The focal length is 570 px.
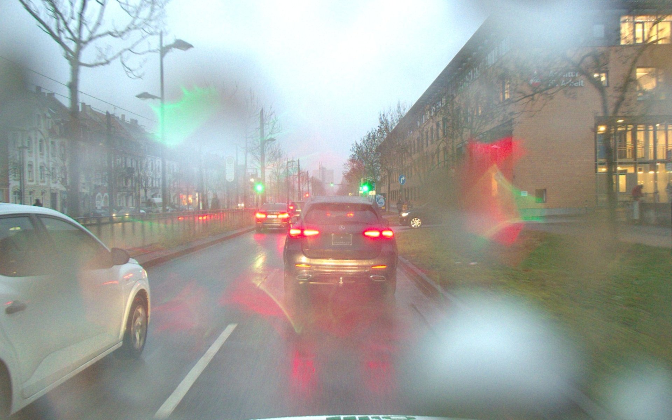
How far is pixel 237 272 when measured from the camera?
8249 mm

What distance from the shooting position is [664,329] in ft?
18.8

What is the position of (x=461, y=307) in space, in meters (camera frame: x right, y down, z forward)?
(1.72, 1.37, 8.07)

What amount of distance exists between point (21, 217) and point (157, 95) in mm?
14729

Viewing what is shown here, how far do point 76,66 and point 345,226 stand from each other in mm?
7839

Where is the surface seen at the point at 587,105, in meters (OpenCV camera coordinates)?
(16.93, -6.64, 38.83)

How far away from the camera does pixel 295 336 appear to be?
8111 mm

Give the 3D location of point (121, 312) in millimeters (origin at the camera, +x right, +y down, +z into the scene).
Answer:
(-1810, 833, 4657)

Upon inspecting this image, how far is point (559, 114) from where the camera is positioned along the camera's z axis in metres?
38.7

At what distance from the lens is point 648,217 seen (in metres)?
22.6

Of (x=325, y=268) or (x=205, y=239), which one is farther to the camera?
(x=205, y=239)

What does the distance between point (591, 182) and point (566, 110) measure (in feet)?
16.4

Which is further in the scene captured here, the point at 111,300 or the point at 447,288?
the point at 447,288

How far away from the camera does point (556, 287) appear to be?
8.51 metres

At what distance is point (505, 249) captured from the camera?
14449mm

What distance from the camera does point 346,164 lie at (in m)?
8.39

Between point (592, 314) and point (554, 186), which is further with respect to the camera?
point (554, 186)

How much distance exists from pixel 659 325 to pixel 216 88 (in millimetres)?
20947

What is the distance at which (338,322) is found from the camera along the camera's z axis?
8.22m

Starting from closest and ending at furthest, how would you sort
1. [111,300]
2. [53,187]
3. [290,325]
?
1. [111,300]
2. [290,325]
3. [53,187]

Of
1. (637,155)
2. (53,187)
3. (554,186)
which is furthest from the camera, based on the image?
(53,187)

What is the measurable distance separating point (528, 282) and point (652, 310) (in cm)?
268

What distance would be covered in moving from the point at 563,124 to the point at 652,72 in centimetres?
2652
